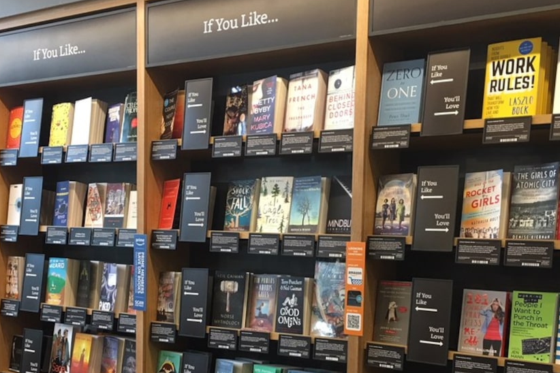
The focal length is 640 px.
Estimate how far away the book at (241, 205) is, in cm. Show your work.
Edges: (244, 179), (239, 232)
True size ≈ 25.0 cm
Size in the image = sqrt((244 - 239)^2 + (232 - 179)^2) = 53 px
Depth = focal length * true size / size in the image = 640 * 25.0 / 53 = 301.9 cm
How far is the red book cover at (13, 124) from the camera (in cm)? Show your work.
Edges: (17, 106), (12, 149)
True size ≈ 25.5 cm
Size in the image = sqrt((17 - 12)^2 + (149 - 106)^2) = 43 px
Depth = focal length * true size / size in the image = 640 * 25.5 / 43 = 379.5 cm
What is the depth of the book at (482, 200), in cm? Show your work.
Edges: (487, 170), (482, 239)
True size ≈ 26.4 cm
Size in the image = sqrt((487 - 482)^2 + (239 - 170)^2) = 69 px
Depth = focal length * true size / size in the image = 640 * 26.4 / 69 = 244.9 cm
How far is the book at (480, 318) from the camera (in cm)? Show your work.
Edges: (486, 290), (480, 354)
True size ≈ 24.8 cm
Size in the image = sqrt((486 - 480)^2 + (354 - 290)^2) = 64 px
Depth = focal length * true size / size in the image = 640 * 24.8 / 64 = 248.0 cm
